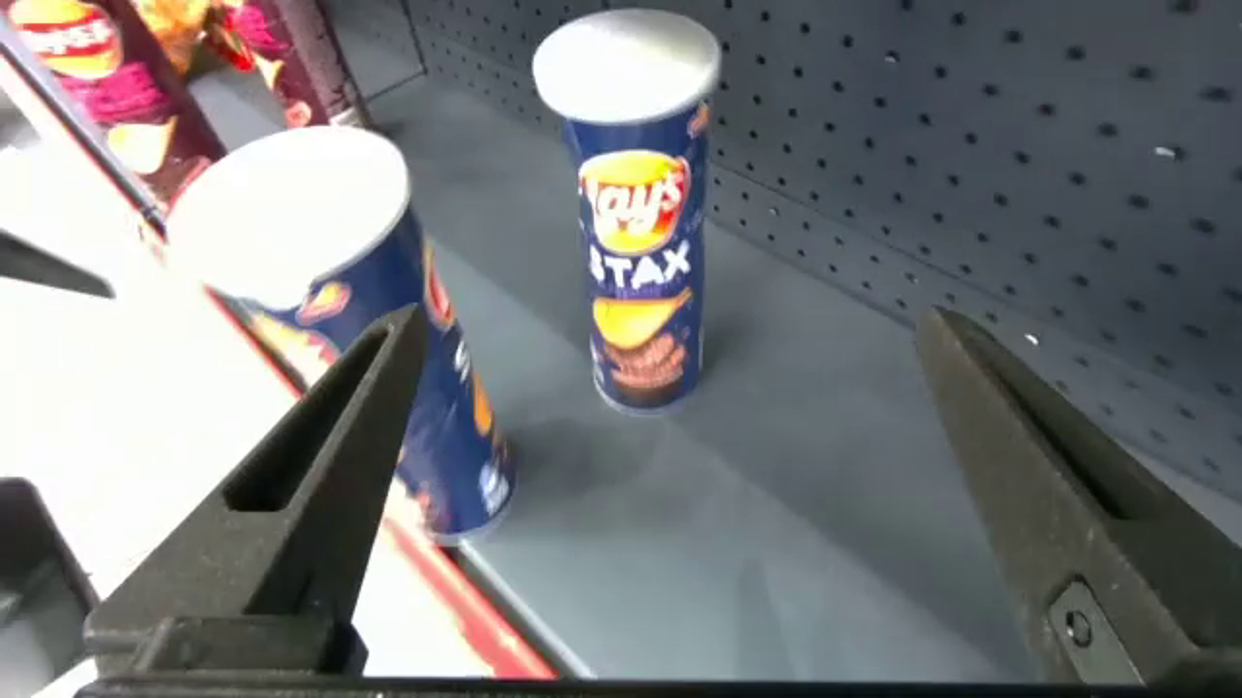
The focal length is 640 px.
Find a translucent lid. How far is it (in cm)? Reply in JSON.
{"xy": [627, 64], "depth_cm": 22.3}
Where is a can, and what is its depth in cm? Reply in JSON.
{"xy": [295, 233], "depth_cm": 17.6}
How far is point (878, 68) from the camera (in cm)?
32.7
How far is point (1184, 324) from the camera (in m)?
0.30
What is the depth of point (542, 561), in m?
0.33
